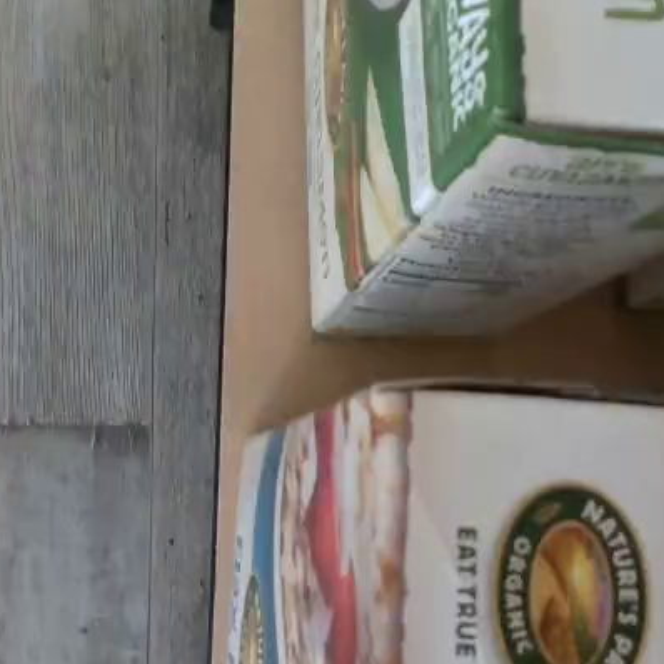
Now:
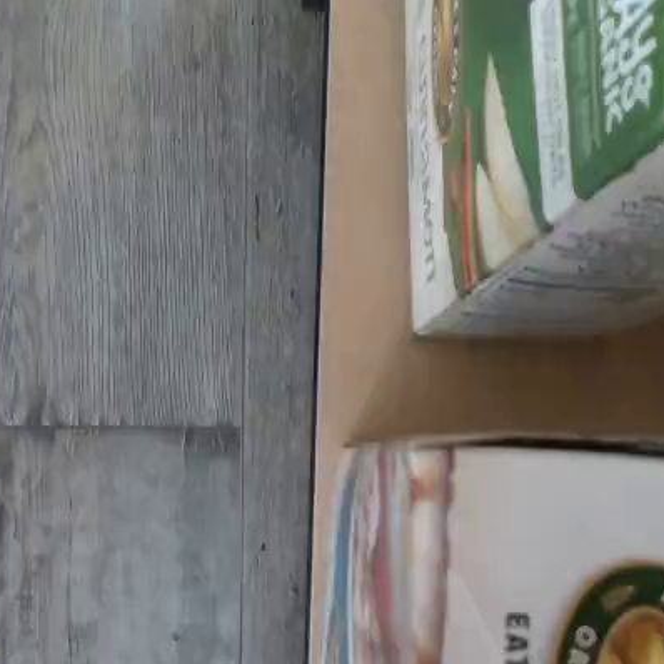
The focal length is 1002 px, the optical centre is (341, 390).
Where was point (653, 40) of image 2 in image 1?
[486, 51]
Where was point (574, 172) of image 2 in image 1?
[432, 167]
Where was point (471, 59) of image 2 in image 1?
[355, 73]
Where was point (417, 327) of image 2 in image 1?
[316, 324]
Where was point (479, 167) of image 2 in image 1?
[362, 170]
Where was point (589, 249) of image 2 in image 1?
[453, 239]
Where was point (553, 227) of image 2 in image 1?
[420, 219]
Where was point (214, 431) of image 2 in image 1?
[124, 429]
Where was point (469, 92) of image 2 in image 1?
[354, 103]
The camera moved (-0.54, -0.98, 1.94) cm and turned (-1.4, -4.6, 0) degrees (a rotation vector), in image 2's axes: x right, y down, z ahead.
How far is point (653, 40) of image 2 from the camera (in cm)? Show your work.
In image 1: (486, 51)
Lens distortion: small
With the camera's turn undone = (486, 51) rotated by (1.4, 4.6, 0) degrees = (571, 18)
Shift in x = 571 − 653 = -82 px
Pixels from centre = 571 − 341 = 230 px
Depth = (focal length × move right − pixels from centre × move ahead) / shift = (1002 × (-0.54) − 230 × 1.94) / (-82) = (-541.08 − 446.2) / (-82) = -987.28 / (-82) = 12.0 cm
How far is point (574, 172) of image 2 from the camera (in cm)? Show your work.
In image 1: (432, 167)
Lens distortion: small
With the camera's turn undone = (432, 167) rotated by (1.4, 4.6, 0) degrees = (515, 139)
Shift in x = 515 − 574 = -59 px
Pixels from centre = 515 − 341 = 174 px
Depth = (focal length × move right − pixels from centre × move ahead) / shift = (1002 × (-0.54) − 174 × 1.94) / (-59) = (-541.08 − 337.56) / (-59) = -878.64 / (-59) = 14.9 cm
